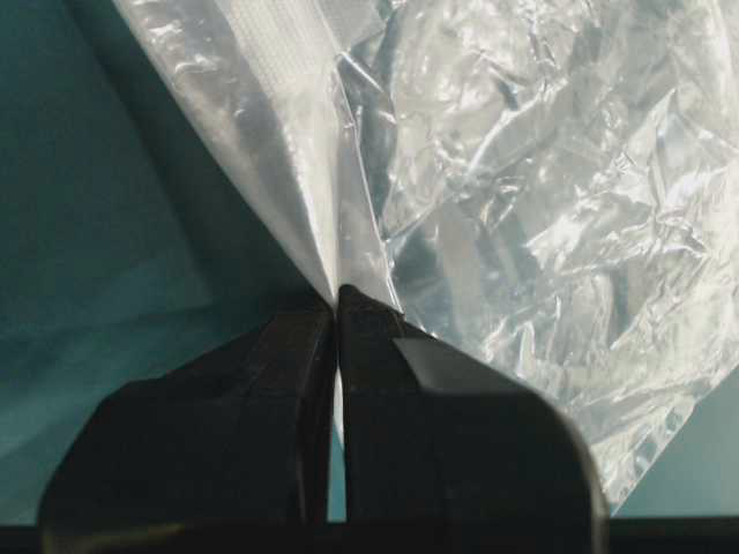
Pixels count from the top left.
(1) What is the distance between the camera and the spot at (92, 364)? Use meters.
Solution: ~0.134 m
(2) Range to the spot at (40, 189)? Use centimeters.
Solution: ~12.2 cm
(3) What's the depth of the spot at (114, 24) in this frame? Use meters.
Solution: ~0.146 m
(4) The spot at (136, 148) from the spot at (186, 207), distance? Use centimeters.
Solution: ~1.8 cm
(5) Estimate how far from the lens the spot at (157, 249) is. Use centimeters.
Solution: ~13.5 cm
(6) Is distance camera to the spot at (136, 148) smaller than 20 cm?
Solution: yes
